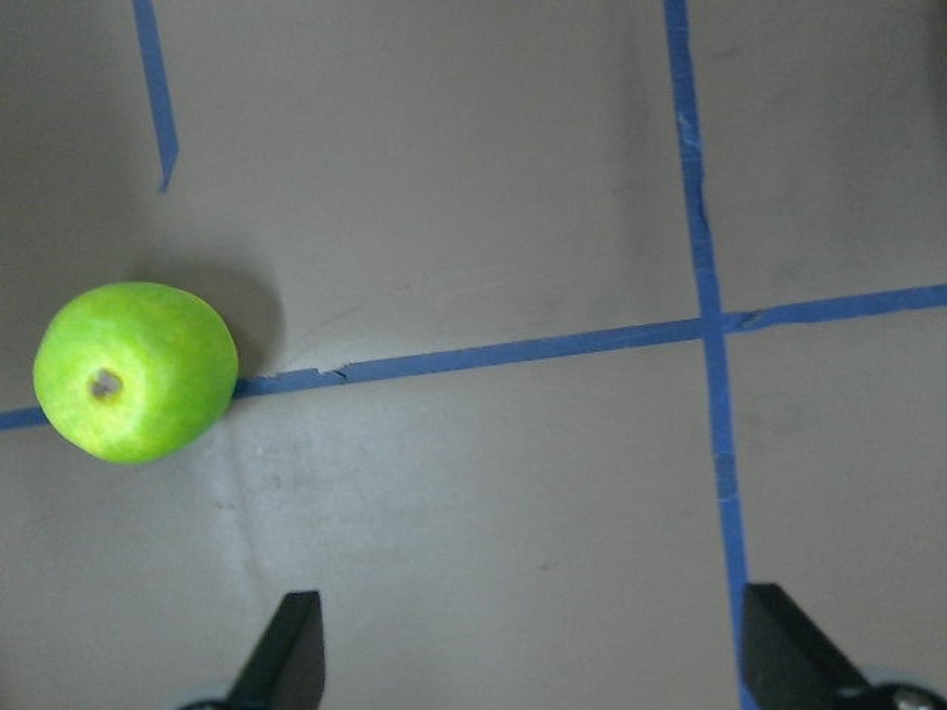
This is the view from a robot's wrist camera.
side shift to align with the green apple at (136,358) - left by 15.1 centimetres
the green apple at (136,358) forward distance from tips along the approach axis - 12.5 centimetres
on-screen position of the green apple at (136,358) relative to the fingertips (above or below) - above
